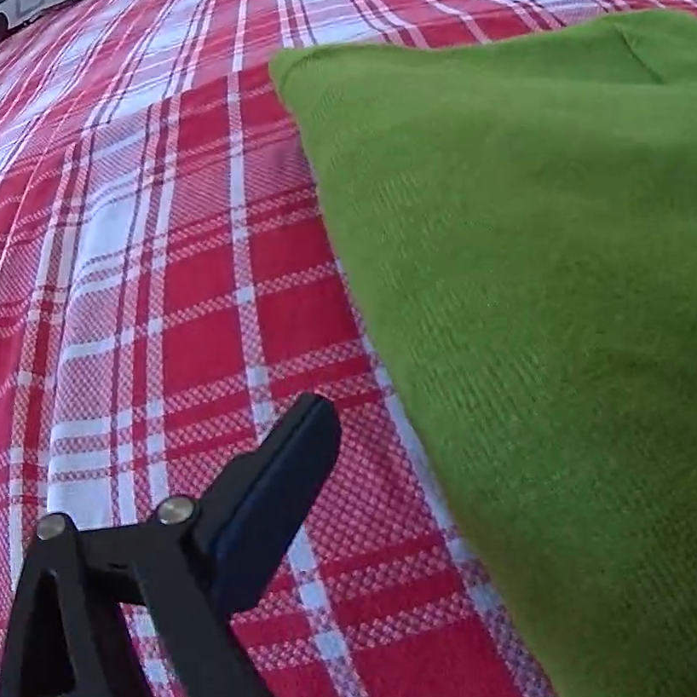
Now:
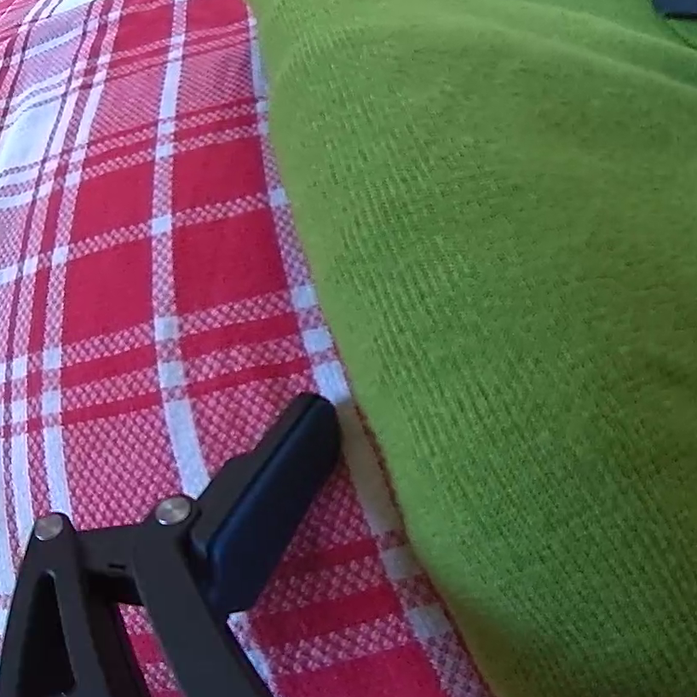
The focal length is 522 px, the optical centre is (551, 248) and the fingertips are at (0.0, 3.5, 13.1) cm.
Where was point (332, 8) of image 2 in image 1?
[363, 104]
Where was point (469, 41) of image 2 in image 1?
[487, 123]
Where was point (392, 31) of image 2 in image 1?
[418, 120]
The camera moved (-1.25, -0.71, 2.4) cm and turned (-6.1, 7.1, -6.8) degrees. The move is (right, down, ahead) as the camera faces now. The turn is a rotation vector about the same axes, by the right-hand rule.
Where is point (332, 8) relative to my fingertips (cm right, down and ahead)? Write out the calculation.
In image 1: (363, 104)
Lens distortion: too large to triangulate
Depth by eye ≈ 12.8 cm
Right of the camera ≈ -6.2 cm
Down from the camera ≈ -6.8 cm
Offset = (right, down, depth) - fingertips = (-6.2, -6.8, 12.8) - (0.0, 3.5, 13.1) = (-6.2, -10.3, -0.3) cm
Between the fingers? no
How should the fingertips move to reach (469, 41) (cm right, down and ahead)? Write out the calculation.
In image 1: (487, 123)
Lens distortion: too large to triangulate
Depth by eye ≈ 12.7 cm
Right of the camera ≈ -2.1 cm
Down from the camera ≈ -5.4 cm
Offset = (right, down, depth) - fingertips = (-2.1, -5.4, 12.7) - (0.0, 3.5, 13.1) = (-2.1, -8.9, -0.4) cm
Between the fingers? no
